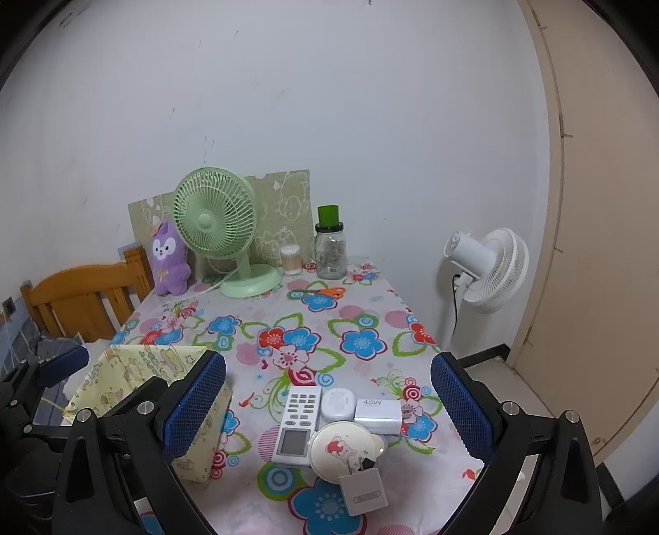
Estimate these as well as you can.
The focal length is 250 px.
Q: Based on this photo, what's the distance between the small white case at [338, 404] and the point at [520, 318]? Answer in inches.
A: 51 in
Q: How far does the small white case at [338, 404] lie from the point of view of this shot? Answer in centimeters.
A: 30 cm
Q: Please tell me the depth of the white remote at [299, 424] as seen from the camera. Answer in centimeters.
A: 27 cm
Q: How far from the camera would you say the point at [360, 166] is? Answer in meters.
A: 0.68 m
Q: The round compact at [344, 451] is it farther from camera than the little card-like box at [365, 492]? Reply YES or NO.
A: YES
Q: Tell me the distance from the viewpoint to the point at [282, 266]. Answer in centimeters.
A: 72 cm
